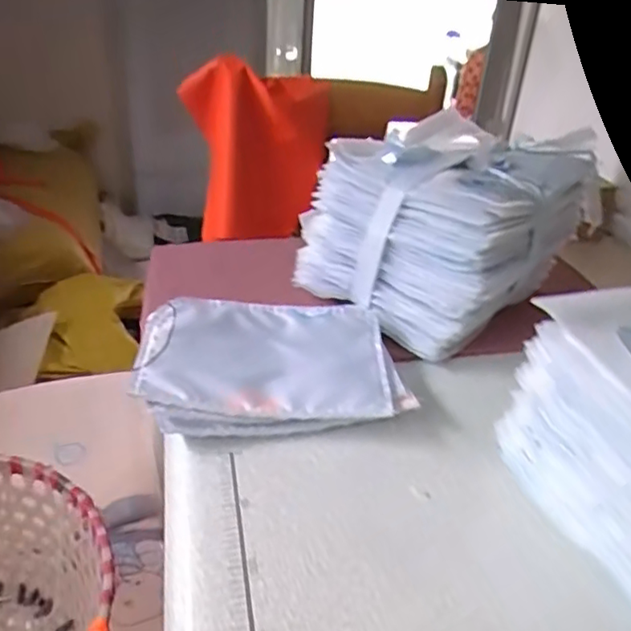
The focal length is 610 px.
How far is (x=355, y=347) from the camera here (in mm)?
547

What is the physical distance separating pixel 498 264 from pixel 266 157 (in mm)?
591

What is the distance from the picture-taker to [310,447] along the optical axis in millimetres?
478

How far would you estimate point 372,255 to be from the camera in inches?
22.70

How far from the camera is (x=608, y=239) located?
2.526 m

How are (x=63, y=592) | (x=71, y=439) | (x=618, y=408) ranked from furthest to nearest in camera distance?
(x=71, y=439), (x=63, y=592), (x=618, y=408)

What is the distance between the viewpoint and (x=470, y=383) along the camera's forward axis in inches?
22.43

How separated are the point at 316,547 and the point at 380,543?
43 millimetres

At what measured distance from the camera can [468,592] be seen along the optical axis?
1.251 feet

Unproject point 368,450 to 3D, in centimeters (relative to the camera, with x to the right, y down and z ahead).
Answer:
(4.1, 10.5, 47.2)

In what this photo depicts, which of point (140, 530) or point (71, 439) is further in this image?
point (71, 439)

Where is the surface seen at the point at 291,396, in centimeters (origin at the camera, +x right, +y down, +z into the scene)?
(-2.0, 6.7, 50.0)

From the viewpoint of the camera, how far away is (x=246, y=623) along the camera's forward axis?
1.182 ft

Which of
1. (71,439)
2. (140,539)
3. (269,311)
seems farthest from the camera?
(71,439)

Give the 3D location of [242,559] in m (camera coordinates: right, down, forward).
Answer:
(-0.047, 0.158, 0.393)

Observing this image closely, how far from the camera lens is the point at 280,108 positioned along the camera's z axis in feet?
3.212

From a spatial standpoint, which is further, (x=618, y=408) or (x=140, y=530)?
(x=140, y=530)

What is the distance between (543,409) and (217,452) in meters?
0.242

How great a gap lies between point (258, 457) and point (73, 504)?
375 millimetres

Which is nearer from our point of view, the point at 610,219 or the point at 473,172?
the point at 473,172

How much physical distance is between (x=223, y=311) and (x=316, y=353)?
0.094 metres

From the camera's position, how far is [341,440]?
0.479m

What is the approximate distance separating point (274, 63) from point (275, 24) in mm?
254
